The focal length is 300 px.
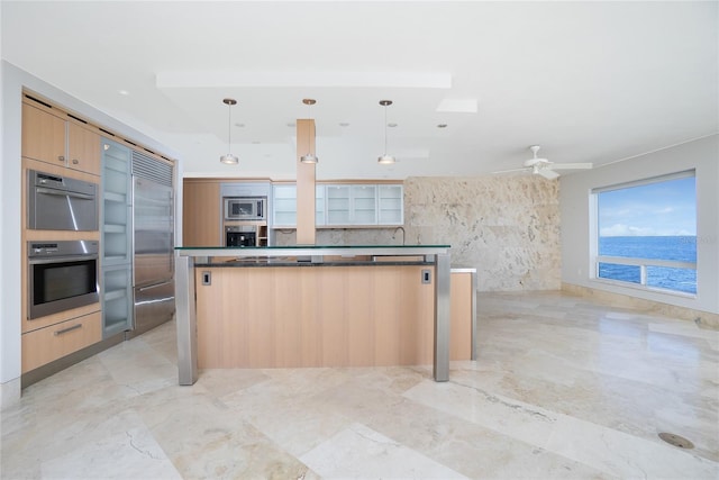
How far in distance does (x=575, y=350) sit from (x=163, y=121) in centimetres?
509

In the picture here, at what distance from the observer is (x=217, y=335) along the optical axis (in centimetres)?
268

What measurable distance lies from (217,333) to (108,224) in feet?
5.89

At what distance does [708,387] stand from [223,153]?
601cm

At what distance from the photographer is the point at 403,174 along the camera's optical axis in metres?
6.46

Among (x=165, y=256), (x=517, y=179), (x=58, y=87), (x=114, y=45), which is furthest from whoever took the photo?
(x=517, y=179)

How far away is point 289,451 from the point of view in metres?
1.64

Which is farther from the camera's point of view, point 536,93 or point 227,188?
point 227,188

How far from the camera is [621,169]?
5352mm

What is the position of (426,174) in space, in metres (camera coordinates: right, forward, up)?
(1.45, 6.62, 1.42)

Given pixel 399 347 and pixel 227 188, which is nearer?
pixel 399 347

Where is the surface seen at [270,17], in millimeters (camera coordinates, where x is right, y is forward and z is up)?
(-547, 1864, 1361)

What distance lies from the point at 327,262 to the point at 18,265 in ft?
7.50

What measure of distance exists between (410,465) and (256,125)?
333 centimetres

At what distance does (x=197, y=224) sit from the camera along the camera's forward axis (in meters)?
6.11

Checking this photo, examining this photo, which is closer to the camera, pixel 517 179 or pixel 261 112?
pixel 261 112

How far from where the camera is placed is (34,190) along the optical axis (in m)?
2.38

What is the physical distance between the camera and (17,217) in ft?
7.38

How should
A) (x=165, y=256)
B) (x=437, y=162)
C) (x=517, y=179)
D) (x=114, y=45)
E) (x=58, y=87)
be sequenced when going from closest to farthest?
(x=114, y=45) < (x=58, y=87) < (x=165, y=256) < (x=437, y=162) < (x=517, y=179)

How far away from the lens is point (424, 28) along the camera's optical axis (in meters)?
1.97

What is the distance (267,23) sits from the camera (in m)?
1.91

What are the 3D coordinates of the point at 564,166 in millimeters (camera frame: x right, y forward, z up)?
(2860, 4250, 1019)

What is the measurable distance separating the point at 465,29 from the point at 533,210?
582 cm
